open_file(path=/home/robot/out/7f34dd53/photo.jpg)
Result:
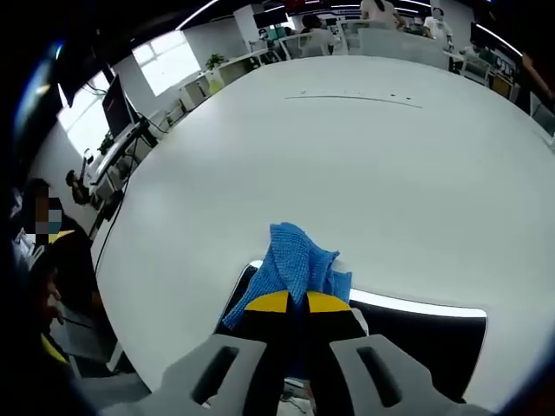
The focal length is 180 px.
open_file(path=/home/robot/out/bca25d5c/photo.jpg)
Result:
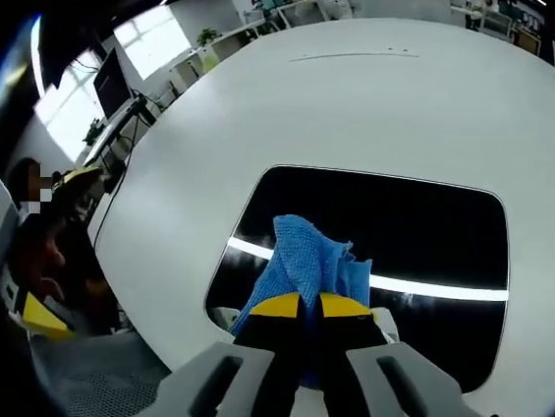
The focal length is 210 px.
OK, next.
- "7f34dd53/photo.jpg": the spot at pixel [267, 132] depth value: 29.4cm.
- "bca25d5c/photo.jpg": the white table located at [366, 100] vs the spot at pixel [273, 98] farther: The spot at pixel [273, 98].
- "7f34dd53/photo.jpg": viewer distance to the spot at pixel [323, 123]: 26.8cm.
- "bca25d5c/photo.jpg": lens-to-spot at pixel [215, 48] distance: 272.1cm.
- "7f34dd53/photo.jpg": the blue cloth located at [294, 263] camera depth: 11.0cm.
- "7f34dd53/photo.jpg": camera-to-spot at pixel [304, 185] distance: 20.0cm.
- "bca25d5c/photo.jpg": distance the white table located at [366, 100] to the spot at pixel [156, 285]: 34.8cm.
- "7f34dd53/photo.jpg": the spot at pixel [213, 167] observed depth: 27.5cm.
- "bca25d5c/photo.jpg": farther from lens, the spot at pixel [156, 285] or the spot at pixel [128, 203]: The spot at pixel [128, 203].
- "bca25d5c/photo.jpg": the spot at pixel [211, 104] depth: 42.5cm.
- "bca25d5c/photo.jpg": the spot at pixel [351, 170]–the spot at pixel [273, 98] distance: 22.0cm.
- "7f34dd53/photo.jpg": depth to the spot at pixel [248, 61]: 292.1cm.
